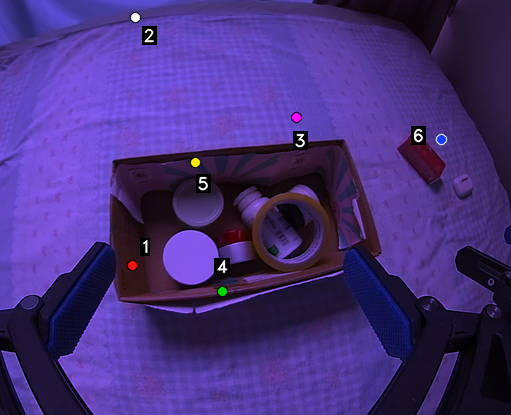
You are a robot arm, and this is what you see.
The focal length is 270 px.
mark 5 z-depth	34 cm
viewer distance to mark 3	47 cm
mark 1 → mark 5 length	16 cm
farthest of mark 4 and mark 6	mark 6
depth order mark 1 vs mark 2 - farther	mark 2
